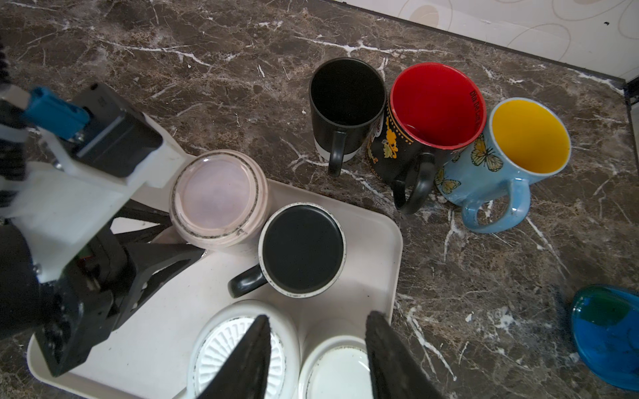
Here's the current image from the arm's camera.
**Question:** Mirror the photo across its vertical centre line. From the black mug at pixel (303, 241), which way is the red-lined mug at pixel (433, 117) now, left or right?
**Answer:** left

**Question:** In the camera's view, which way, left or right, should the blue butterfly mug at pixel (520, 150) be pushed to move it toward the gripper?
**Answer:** left

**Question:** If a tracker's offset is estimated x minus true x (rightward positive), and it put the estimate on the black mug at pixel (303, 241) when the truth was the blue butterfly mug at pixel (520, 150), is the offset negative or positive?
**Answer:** negative

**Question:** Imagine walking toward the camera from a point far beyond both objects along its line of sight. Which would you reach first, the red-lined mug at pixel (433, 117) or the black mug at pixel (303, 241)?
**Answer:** the red-lined mug

